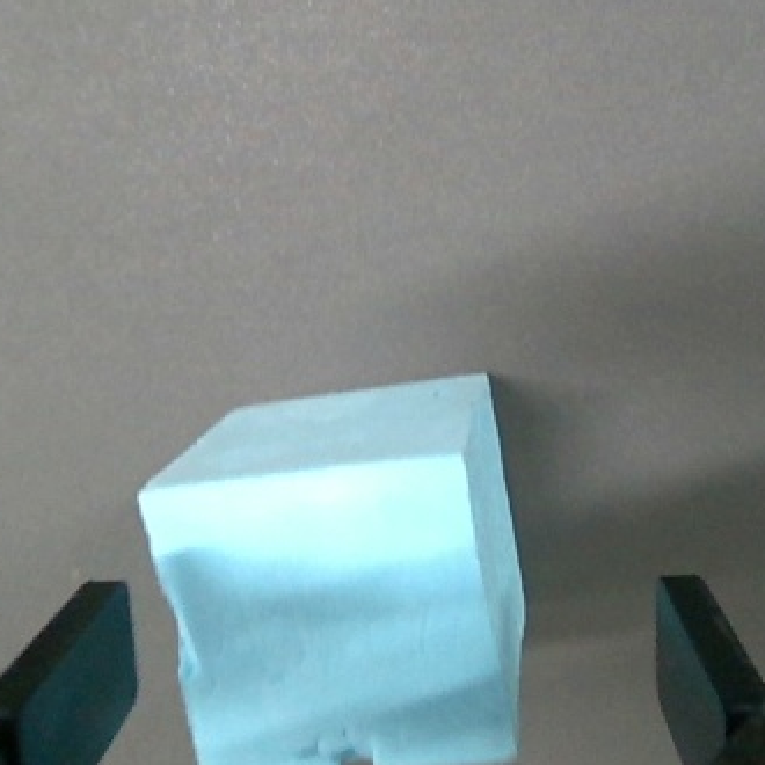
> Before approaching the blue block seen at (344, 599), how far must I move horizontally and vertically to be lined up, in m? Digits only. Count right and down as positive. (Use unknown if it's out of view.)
(-0.008, -0.014)
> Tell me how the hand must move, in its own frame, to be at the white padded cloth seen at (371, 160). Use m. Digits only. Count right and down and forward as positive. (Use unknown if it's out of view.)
unknown
